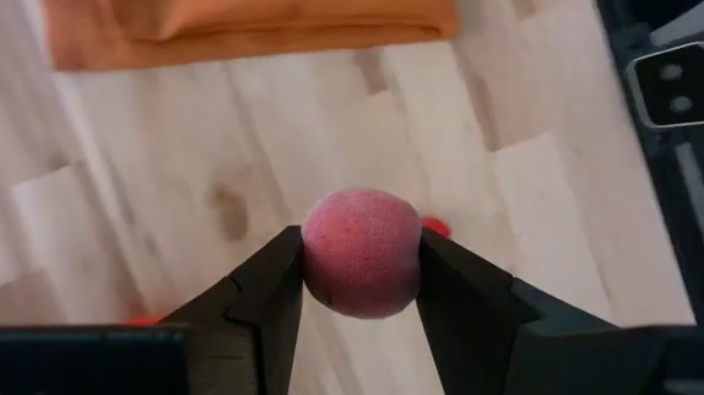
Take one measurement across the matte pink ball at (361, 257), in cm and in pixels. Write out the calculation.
Physical size ≈ 3.1 cm
Endpoints: (361, 189), (361, 318)
Size in the image = 318 − 189 = 129 px
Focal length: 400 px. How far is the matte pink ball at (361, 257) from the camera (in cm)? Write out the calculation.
Depth = focal length × physical size / size in the image = 400 × 3.1 / 129 = 9.6 cm
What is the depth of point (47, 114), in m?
0.22
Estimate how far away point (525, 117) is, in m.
0.24
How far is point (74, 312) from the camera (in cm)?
22.2
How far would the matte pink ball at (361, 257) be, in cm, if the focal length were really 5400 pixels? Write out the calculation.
Depth = focal length × physical size / size in the image = 5400 × 3.1 / 129 = 129.8 cm
